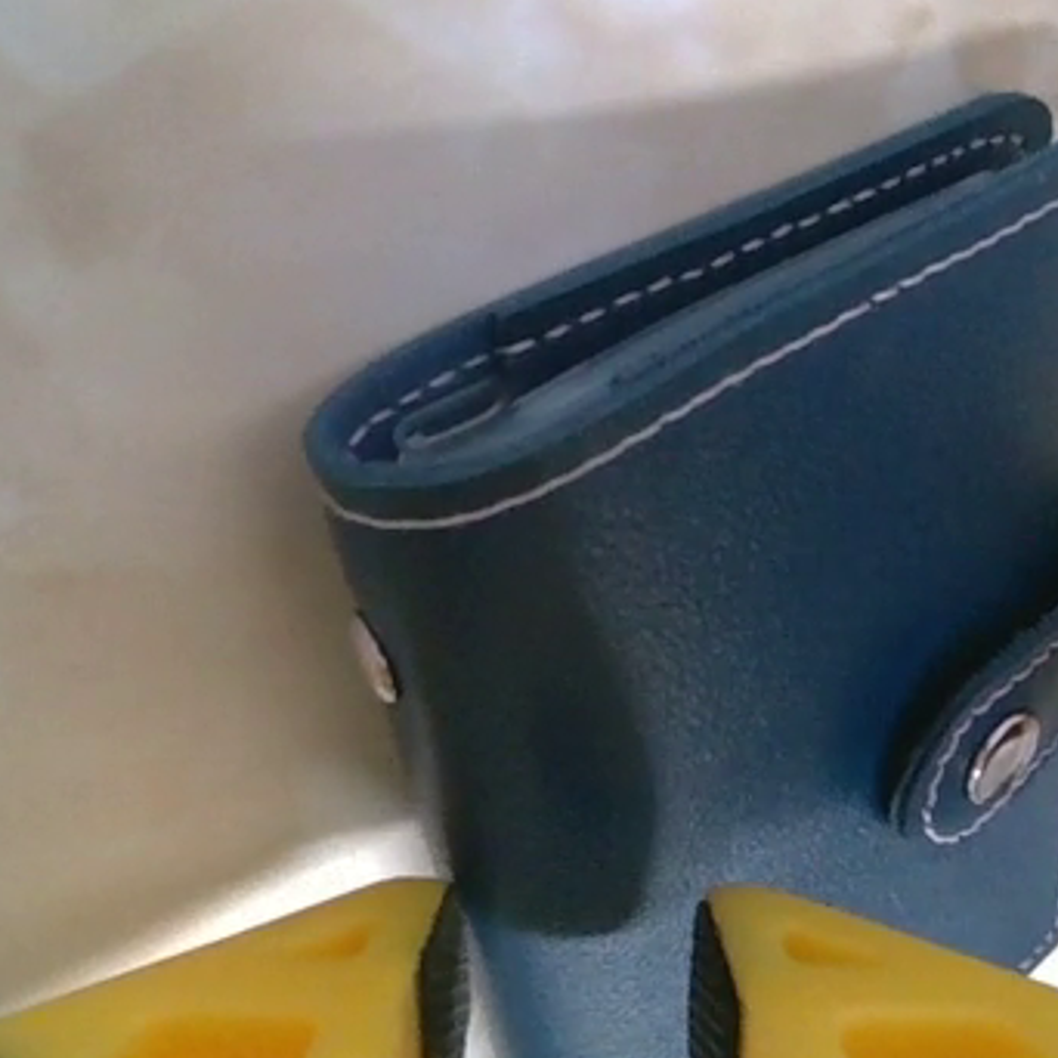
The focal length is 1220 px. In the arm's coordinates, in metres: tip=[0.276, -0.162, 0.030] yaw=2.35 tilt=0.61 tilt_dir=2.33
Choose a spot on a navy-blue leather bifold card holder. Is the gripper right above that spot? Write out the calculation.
Navy-blue leather bifold card holder: pixel (747, 549)
Spot straight below the gripper: (581, 940)
Error right in the image ≈ 0.015 m
Error up in the image ≈ 0.030 m
Image right, in the arm's axes = (cos(yaw), sin(yaw)) = (cos(2.35), sin(2.35)) = (-0.703, 0.711)
Image up, in the arm's axes = (-sin(yaw), cos(yaw)) = (-0.711, -0.703)
Move = error right × image right + error up × image up = 0.015 × (-0.703, 0.711) + 0.030 × (-0.711, -0.703) = (-0.032, -0.010) m
New position = tip + move = (0.276, -0.162) + (-0.032, -0.010) = (0.244, -0.172) m
Distance to move = √((-0.032)² + (-0.010)²) = 0.034 m
Lined up (within 0.02 m)? 0.034 ≥ 0.02, so no
